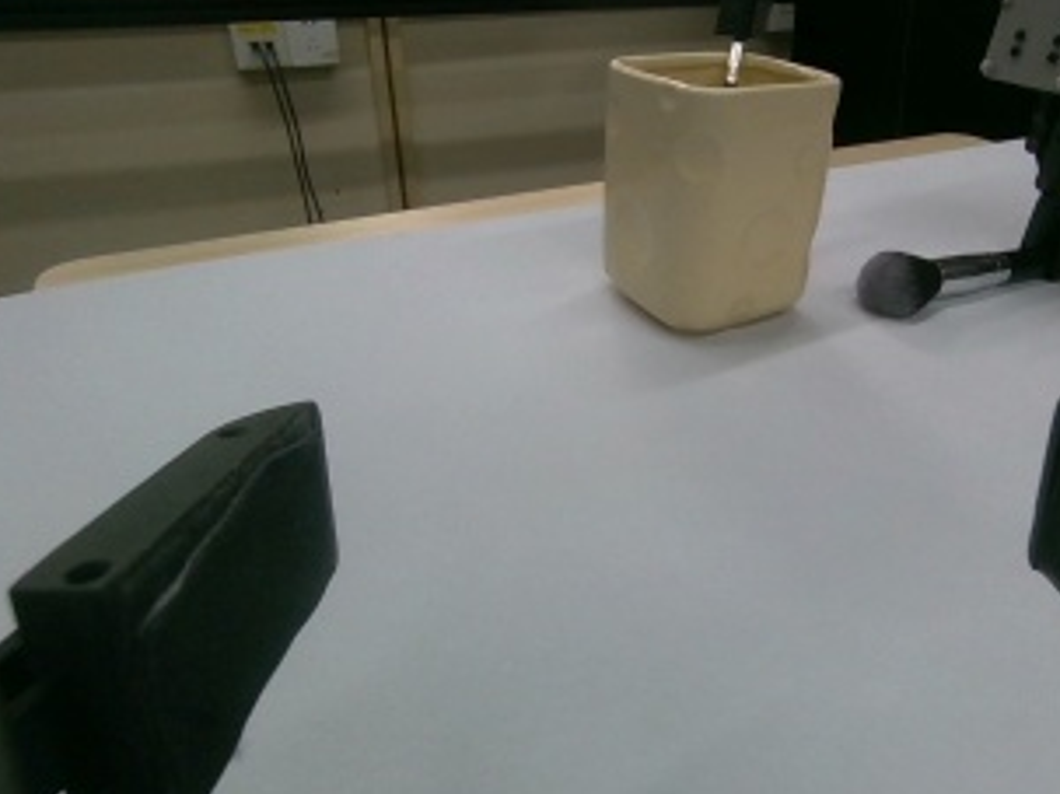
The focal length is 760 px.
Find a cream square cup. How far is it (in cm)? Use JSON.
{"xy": [715, 148], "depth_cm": 29.6}
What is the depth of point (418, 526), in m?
0.240
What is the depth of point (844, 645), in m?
0.204
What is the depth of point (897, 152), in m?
0.694
